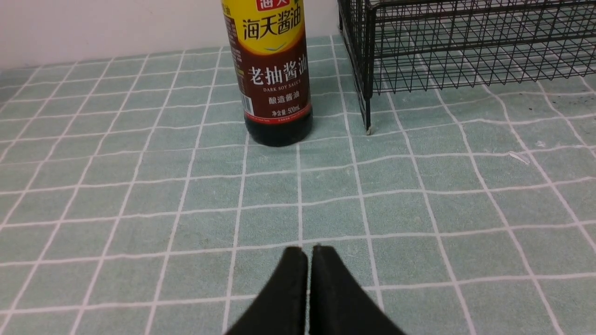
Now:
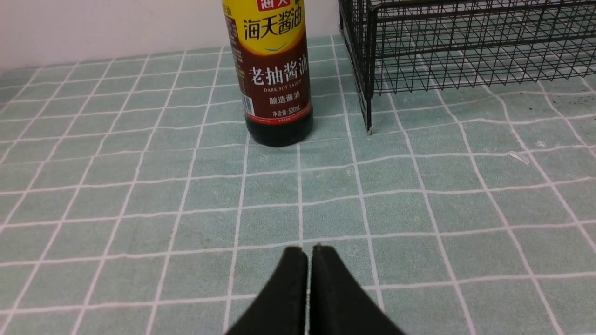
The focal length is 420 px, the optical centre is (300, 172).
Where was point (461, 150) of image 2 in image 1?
[460, 151]
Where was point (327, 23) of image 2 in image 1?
[326, 23]
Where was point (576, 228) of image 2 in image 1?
[577, 228]
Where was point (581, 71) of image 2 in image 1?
[581, 70]
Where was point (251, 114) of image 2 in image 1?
[250, 114]
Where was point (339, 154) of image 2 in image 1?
[339, 154]
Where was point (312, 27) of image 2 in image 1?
[311, 27]
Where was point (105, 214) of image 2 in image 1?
[104, 214]
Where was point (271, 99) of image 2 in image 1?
[270, 99]
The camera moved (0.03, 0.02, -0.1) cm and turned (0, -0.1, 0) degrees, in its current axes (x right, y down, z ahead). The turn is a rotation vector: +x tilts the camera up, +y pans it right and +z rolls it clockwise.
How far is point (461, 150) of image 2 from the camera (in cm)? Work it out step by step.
Match in image 1: (460, 151)
Lens distortion: small
Corrected for the turn = (460, 151) rotated by (0, 0.1, 0) degrees = (461, 151)
Disparity in y = 151 - 150 = 1 px, too small to triangulate
Depth by eye ~ 34.9 cm
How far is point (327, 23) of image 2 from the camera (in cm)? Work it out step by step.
Match in image 1: (326, 23)
Lens distortion: small
Corrected for the turn = (326, 23) rotated by (0, 0.1, 0) degrees = (327, 23)
Disparity in x = 327 - 327 = 0 px, too small to triangulate
Depth by eye ~ 54.2 cm
